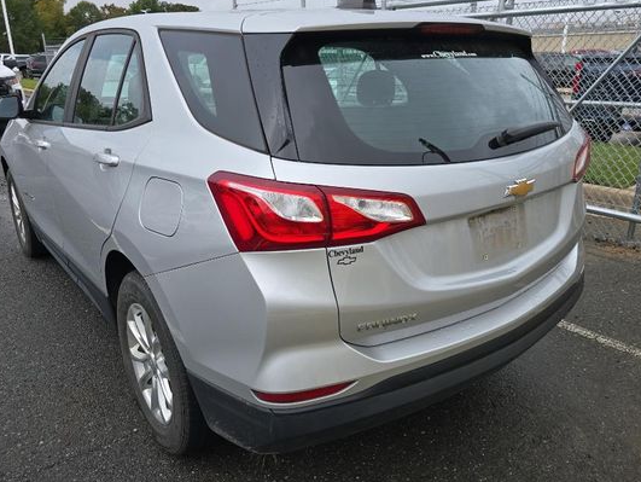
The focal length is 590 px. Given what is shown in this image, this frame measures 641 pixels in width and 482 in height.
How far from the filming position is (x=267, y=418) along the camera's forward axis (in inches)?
72.3

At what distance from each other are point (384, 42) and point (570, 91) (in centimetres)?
419

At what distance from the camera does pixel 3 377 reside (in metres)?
3.12

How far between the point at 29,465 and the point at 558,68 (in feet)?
17.1

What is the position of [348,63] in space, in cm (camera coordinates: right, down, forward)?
(9, -60, 200)

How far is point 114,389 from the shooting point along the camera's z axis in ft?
9.81

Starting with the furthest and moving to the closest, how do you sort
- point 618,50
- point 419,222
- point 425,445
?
point 618,50
point 425,445
point 419,222

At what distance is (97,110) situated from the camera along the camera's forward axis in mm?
2915

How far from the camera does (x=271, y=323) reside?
174 cm

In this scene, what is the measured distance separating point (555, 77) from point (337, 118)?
443cm

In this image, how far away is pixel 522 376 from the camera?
308cm

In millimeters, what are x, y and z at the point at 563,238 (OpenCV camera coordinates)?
(1006, -10, 2434)

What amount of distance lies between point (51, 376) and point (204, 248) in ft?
5.74

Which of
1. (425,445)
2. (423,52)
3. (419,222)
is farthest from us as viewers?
(425,445)

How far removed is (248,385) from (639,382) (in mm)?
2229

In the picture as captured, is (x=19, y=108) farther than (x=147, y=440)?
Yes

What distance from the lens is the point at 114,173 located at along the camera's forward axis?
248 centimetres

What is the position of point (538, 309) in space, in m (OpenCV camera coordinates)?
(0.86, 0.27, 2.32)

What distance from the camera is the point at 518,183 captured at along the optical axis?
2.08 meters

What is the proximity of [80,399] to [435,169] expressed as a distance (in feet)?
6.88

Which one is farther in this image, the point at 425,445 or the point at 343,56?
the point at 425,445

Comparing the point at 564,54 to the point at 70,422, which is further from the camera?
the point at 564,54

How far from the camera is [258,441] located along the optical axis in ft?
6.22
